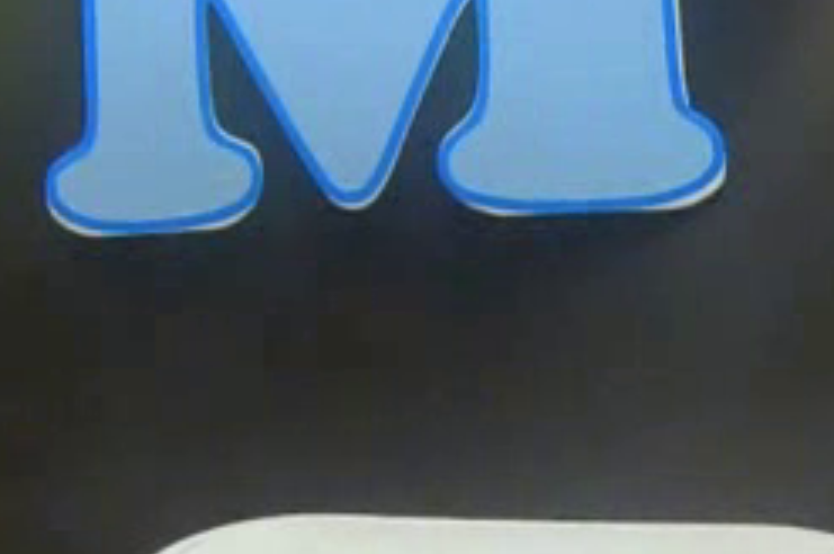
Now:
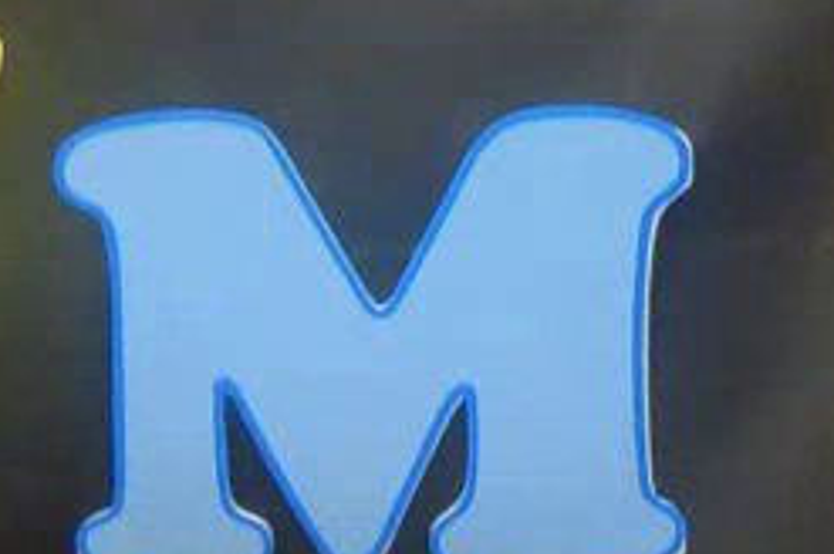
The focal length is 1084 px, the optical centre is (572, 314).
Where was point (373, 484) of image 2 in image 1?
[373, 98]
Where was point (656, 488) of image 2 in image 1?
[690, 98]
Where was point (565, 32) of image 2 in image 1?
out of view
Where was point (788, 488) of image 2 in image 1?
out of view
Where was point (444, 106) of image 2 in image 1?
out of view
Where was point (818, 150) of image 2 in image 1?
out of view
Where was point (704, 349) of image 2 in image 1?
out of view
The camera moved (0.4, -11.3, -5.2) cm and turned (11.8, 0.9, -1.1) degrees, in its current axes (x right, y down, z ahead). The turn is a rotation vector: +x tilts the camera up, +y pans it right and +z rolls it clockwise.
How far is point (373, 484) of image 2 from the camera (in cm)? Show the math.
In image 1: (373, 98)
Lens distortion: too large to triangulate
Depth: about 56.8 cm
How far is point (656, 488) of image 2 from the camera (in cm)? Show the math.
In image 1: (690, 98)
Lens distortion: too large to triangulate
Depth: about 57.5 cm
